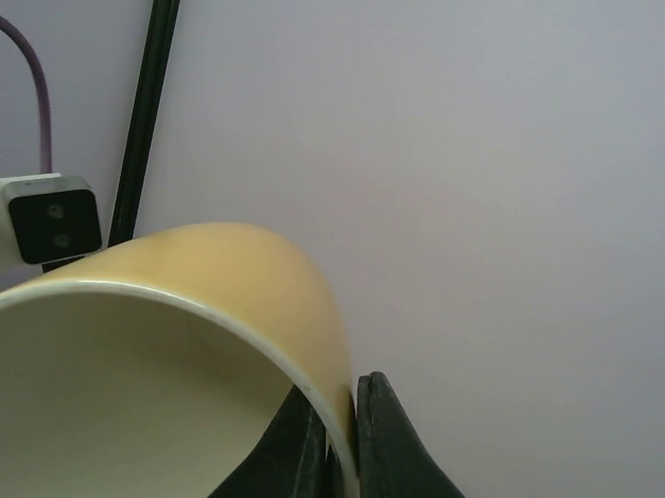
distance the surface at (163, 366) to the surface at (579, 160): 437 mm
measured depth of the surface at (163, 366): 139 mm
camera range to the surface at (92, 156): 697 mm
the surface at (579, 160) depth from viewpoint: 419 mm
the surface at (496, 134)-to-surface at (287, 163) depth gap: 139 mm
